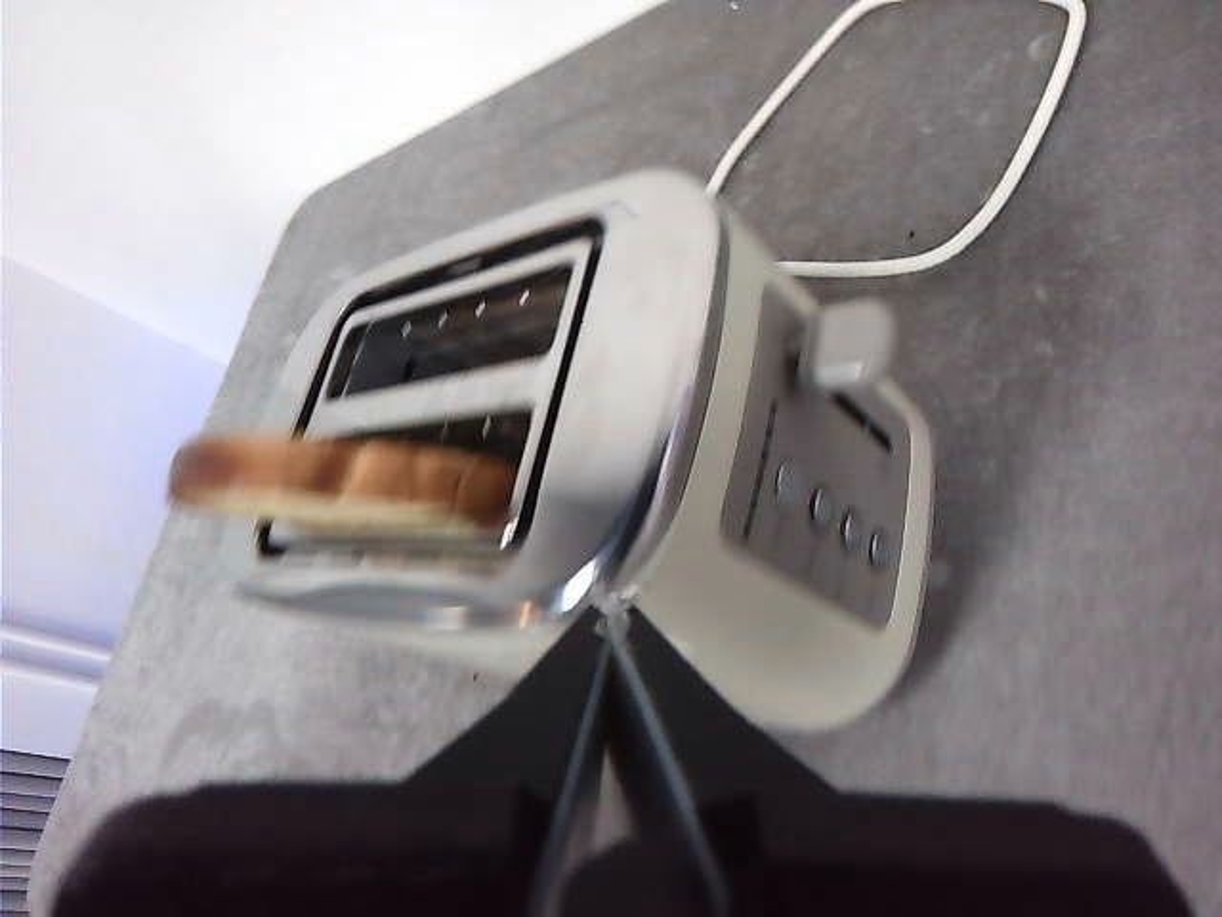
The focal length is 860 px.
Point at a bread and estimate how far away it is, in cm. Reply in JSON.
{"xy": [325, 486], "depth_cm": 24.5}
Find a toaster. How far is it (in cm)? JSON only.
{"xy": [715, 444], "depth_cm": 23.9}
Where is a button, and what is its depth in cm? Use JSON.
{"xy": [850, 526], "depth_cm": 28.9}
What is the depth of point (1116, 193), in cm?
36.7
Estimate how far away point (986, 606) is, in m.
0.335
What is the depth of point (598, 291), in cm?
27.0
